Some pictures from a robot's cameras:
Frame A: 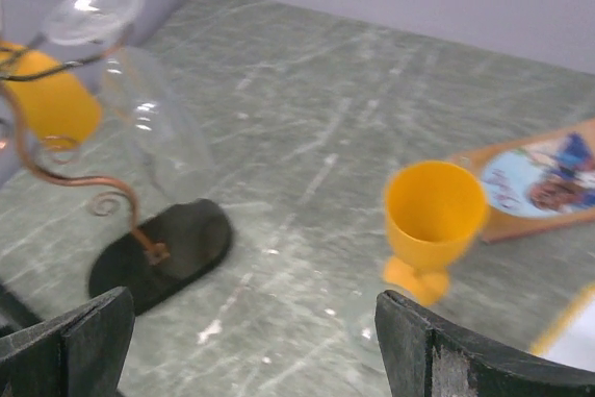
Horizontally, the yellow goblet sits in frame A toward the right.
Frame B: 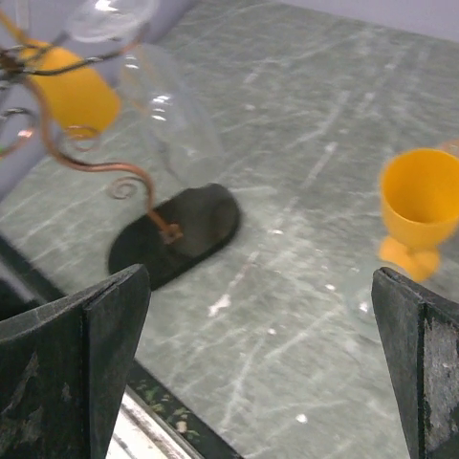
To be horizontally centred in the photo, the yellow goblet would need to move left.
